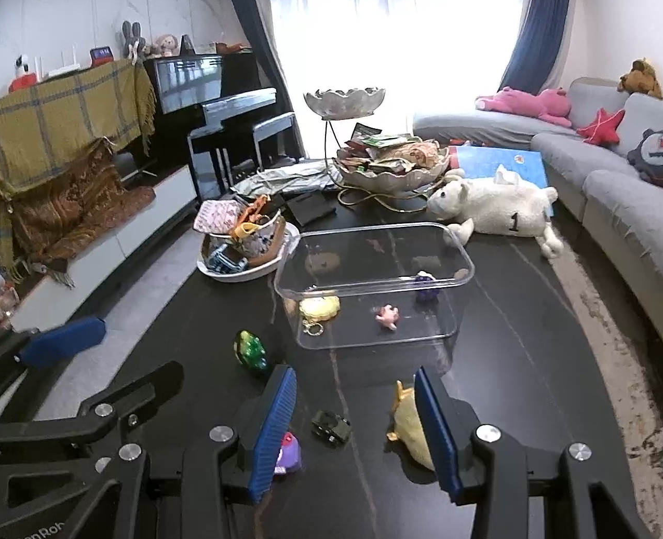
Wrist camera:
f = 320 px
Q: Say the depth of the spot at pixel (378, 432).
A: 29.4 cm
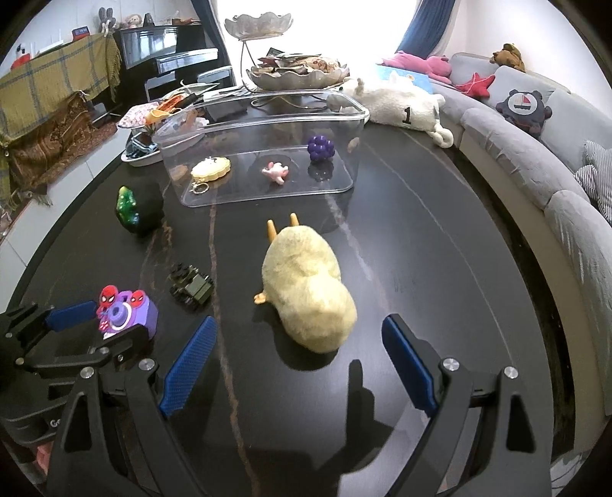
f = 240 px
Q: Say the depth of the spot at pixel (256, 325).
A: 16.4 cm
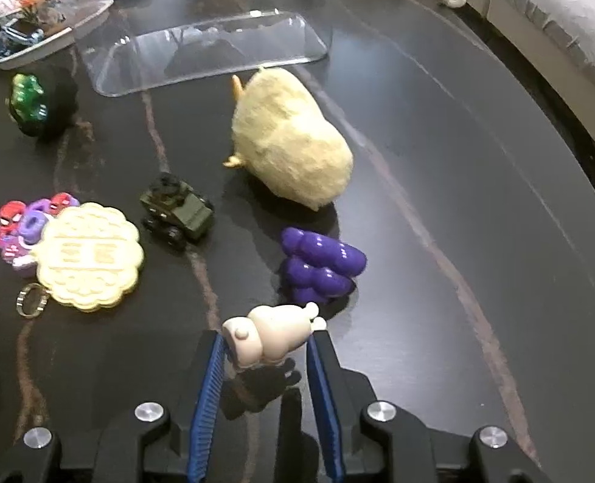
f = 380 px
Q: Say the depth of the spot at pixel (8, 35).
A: 30.6 cm
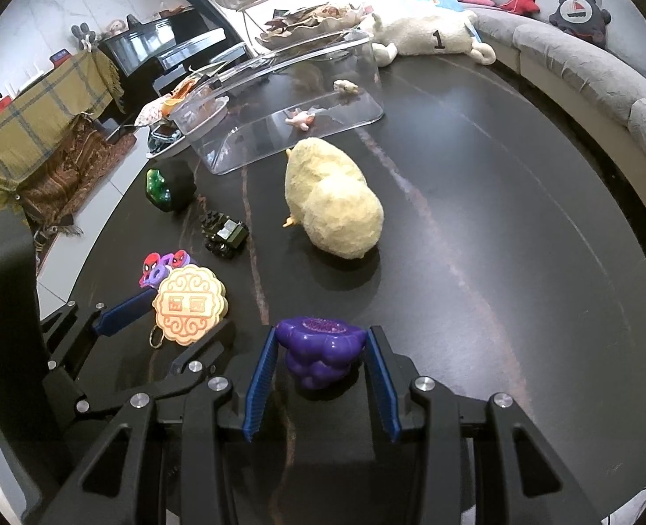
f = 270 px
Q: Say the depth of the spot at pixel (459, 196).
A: 17.1 cm
